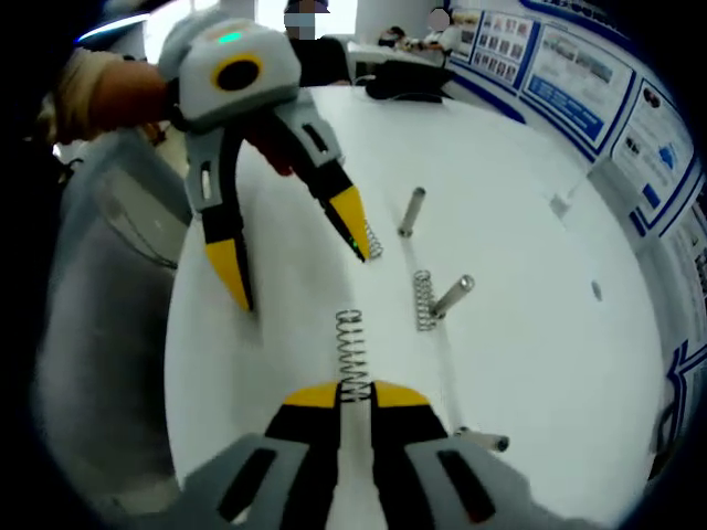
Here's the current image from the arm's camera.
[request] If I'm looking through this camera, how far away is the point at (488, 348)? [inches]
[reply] Approx. 7.1 inches
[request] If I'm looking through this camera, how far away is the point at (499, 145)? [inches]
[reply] Approx. 16.3 inches
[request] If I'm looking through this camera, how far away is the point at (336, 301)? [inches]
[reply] Approx. 7.6 inches
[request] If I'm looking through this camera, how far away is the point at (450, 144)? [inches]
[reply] Approx. 14.3 inches
